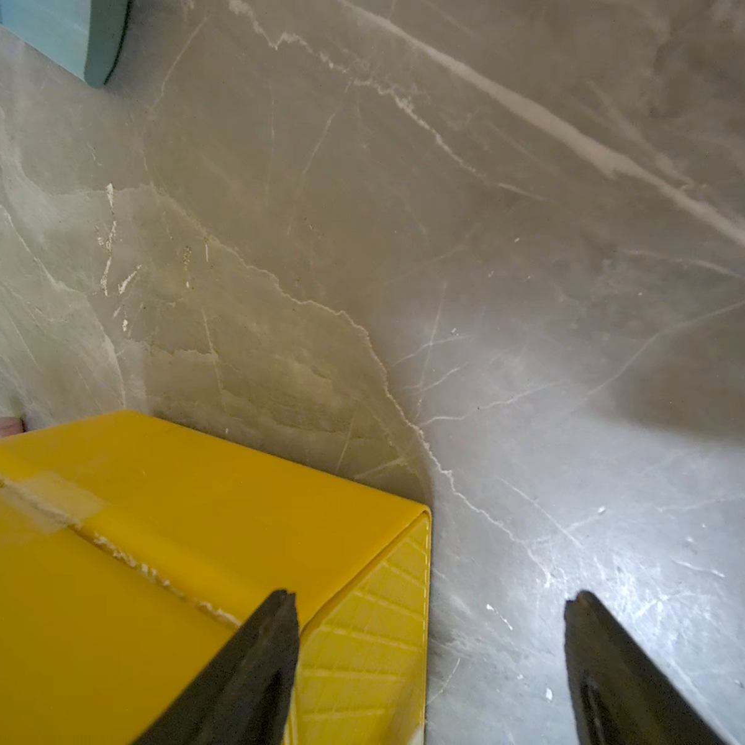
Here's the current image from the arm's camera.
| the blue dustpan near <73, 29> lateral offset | left by 182 millimetres |
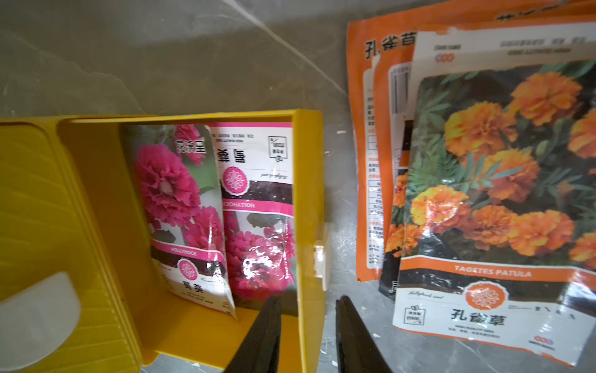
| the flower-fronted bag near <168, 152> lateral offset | left by 112 millimetres |
